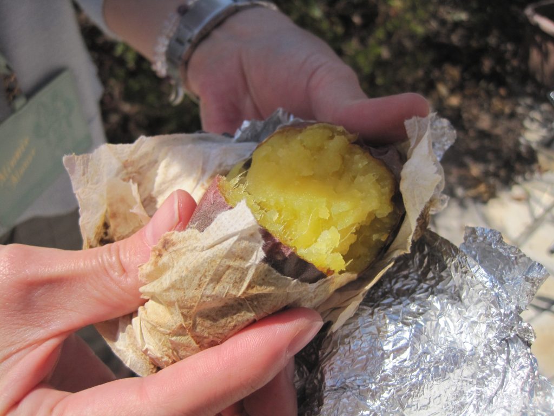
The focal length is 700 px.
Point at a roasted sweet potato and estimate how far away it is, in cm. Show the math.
Location: (312, 200)
Opposite edges: (216, 180), (398, 218)
Span in the image = sqrt((398 - 216)**2 + (218 - 180)**2) = 186 px
Actual span ~ 6.9 cm
Depth = focal length * actual span / span in the image = 700 * 6.9 / 186 = 26.0 cm
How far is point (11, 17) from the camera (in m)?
0.29
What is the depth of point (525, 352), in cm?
26.1
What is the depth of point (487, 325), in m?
0.26
